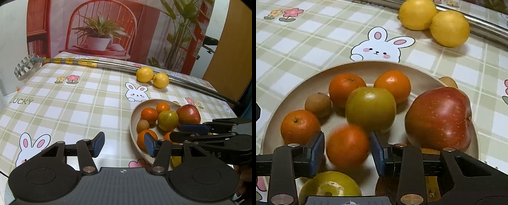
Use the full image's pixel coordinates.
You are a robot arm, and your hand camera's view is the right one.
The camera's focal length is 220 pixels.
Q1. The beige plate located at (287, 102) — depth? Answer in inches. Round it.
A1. 8

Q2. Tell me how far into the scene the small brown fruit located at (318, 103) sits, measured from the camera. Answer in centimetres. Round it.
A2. 21

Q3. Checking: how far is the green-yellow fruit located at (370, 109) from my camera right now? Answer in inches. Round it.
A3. 7

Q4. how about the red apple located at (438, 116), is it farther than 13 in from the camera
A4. no

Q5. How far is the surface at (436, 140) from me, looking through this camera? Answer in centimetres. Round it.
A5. 17

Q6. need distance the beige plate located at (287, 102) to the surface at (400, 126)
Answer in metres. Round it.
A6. 0.12

